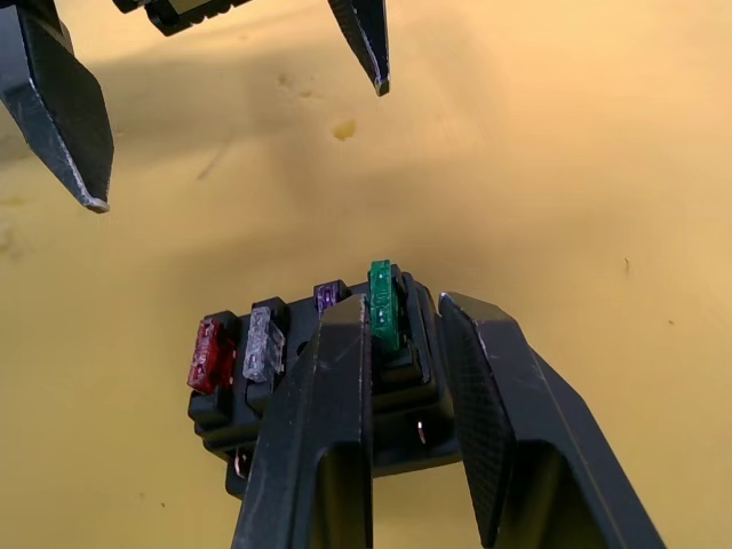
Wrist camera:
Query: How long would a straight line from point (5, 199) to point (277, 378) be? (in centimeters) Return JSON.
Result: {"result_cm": 17.3}
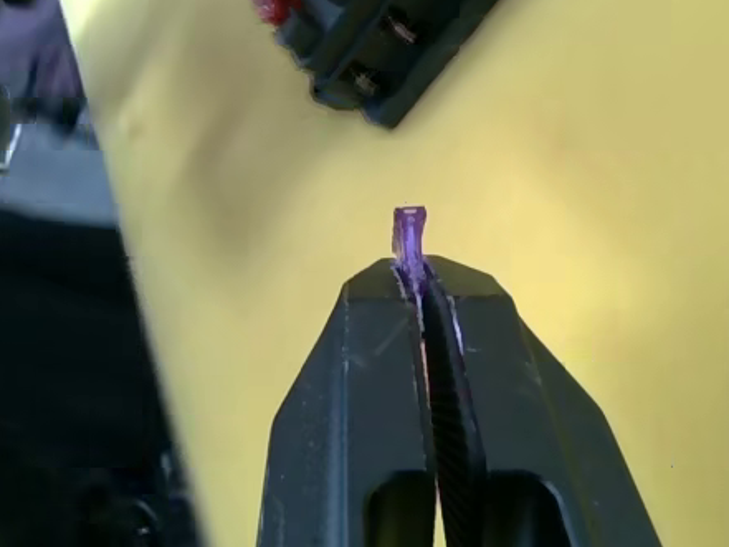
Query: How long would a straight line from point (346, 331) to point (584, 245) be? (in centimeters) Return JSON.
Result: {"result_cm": 6.3}
